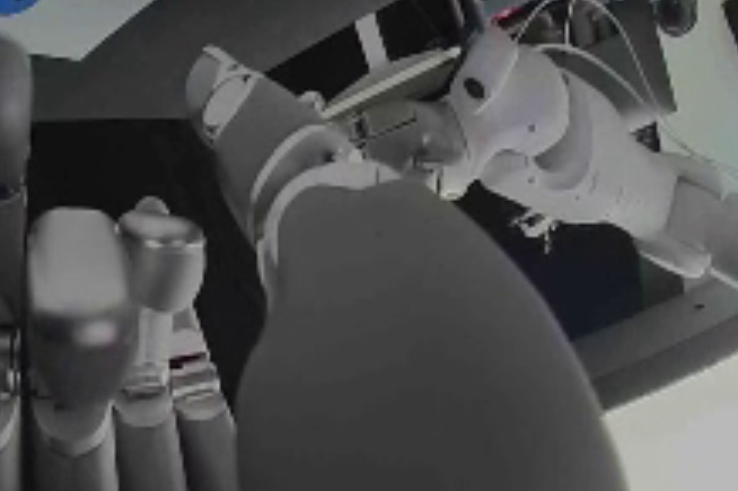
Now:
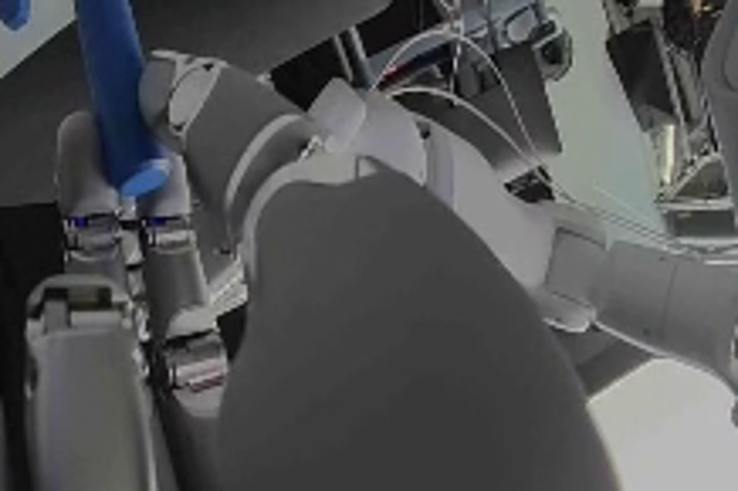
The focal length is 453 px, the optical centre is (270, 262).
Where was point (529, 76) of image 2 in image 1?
[647, 29]
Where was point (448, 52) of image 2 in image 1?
[563, 0]
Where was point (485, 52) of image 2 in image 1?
[600, 2]
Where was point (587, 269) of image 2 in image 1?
[703, 216]
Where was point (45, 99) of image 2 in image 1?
[209, 7]
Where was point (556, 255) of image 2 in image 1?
[677, 203]
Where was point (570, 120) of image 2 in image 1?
[684, 82]
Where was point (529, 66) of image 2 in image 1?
[646, 19]
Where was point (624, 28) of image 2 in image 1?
out of view
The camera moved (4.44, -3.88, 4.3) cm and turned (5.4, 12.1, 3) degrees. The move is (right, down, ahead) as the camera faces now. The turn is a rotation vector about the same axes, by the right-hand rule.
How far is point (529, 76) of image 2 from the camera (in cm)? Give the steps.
In image 1: (647, 29)
Lens distortion: too large to triangulate
Estimated depth ~ 142.3 cm
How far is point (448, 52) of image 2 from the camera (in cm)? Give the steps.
In image 1: (563, 0)
Lens distortion: too large to triangulate
Estimated depth ~ 139.8 cm
